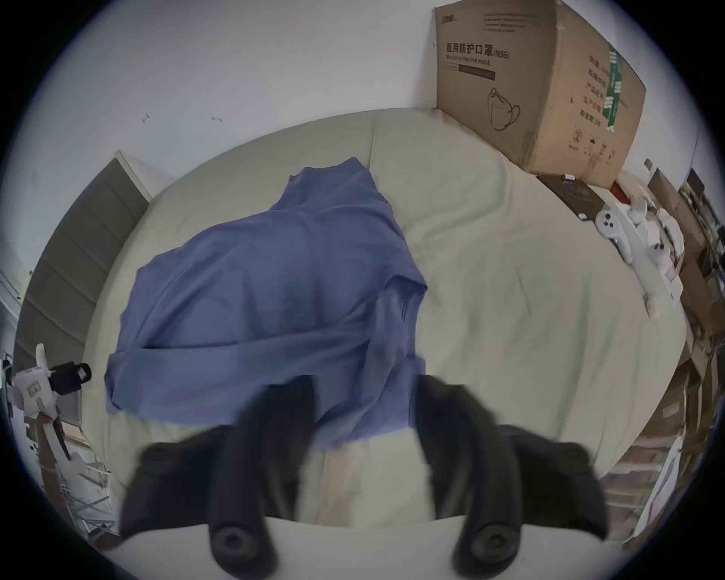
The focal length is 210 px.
What is the true 3D distance from the point at 416,159 to the point at 254,200? Roughly is fine.
Best guess: 353 mm.
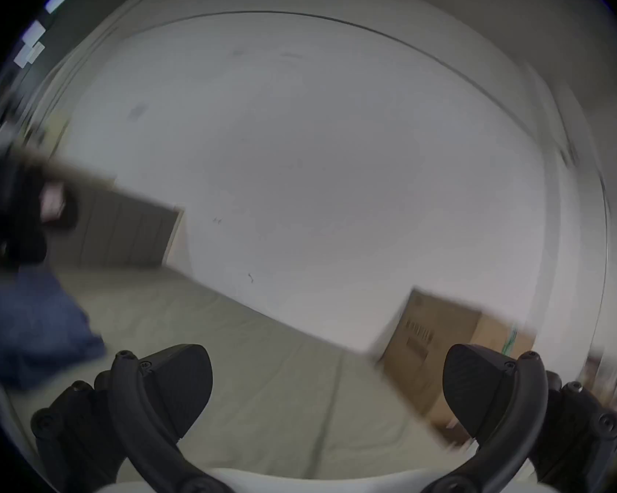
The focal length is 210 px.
What is the true 3D distance from the point at 442,400 to the point at 160,271? Roughly is fine.
Best guess: 1439 mm.
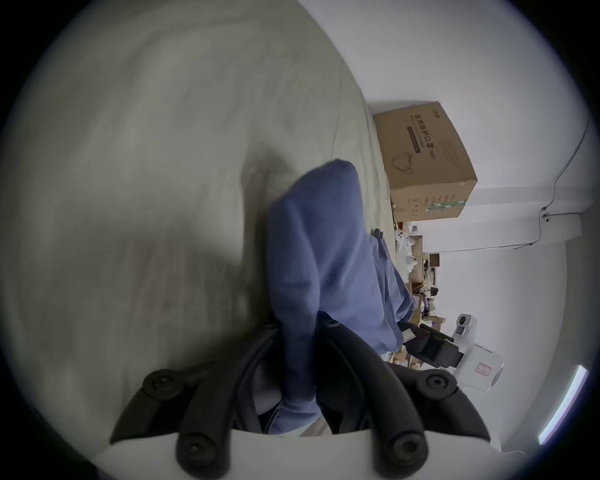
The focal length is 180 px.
What is the true 3D distance from the point at 253,126 to the point at 203,257? Roughly is fine.
Best guess: 85 mm.
